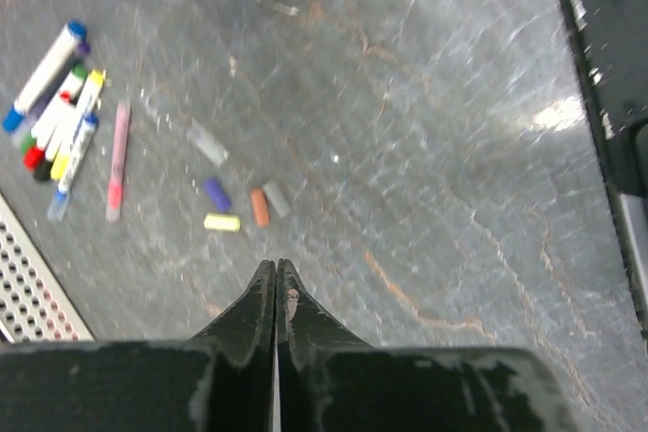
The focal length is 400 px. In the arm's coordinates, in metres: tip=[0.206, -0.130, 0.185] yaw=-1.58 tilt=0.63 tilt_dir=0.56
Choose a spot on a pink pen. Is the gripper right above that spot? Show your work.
Pink pen: at (122, 110)
Spot straight below the gripper: (363, 165)
Offset right in the picture ≈ -0.213 m
Offset up in the picture ≈ 0.036 m
Picture right, in the arm's axes = (cos(yaw), sin(yaw)) = (cos(-1.58), sin(-1.58)) = (-0.009, -1.000)
Picture up, in the arm's axes = (-sin(yaw), cos(yaw)) = (1.000, -0.009)
Move = offset right * picture right + offset up * picture up = -0.213 * (-0.009, -1.000) + 0.036 * (1.000, -0.009) = (0.038, 0.213) m
Target = tip + move = (0.206, -0.130) + (0.038, 0.213) = (0.244, 0.083) m
Distance to move = sqrt(0.038^2 + 0.213^2) = 0.216 m
Lined up (within 0.02 m)? 0.216 >= 0.02, so no
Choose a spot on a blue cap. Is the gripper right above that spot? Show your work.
Blue cap: at (14, 116)
Spot straight below the gripper: (363, 165)
Offset right in the picture ≈ -0.342 m
Offset up in the picture ≈ 0.030 m
Picture right, in the arm's axes = (cos(yaw), sin(yaw)) = (cos(-1.58), sin(-1.58)) = (-0.009, -1.000)
Picture up, in the arm's axes = (-sin(yaw), cos(yaw)) = (1.000, -0.009)
Move = offset right * picture right + offset up * picture up = -0.342 * (-0.009, -1.000) + 0.030 * (1.000, -0.009) = (0.033, 0.342) m
Target = tip + move = (0.206, -0.130) + (0.033, 0.342) = (0.239, 0.212) m
Distance to move = sqrt(0.033^2 + 0.342^2) = 0.344 m
Lined up (within 0.02 m)? 0.344 >= 0.02, so no
